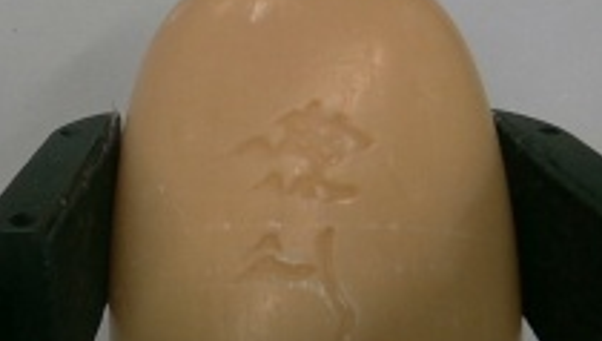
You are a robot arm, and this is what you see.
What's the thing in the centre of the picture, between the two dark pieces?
It's a smooth, shiny, peach-tan object with a rounded top, a bit like a bar of soap.
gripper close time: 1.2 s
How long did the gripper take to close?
The gripper took 1.2 s to close.
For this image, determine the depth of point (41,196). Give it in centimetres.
About 7 centimeters
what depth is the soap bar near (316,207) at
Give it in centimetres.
About 7 centimeters
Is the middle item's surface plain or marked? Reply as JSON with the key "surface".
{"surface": "marked"}
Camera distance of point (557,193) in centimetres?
About 8 centimeters
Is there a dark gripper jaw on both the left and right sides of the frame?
Yes, there's a dark jaw on each side.
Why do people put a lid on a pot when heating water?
A lid keeps the heat and steam in, so the water boils sooner.
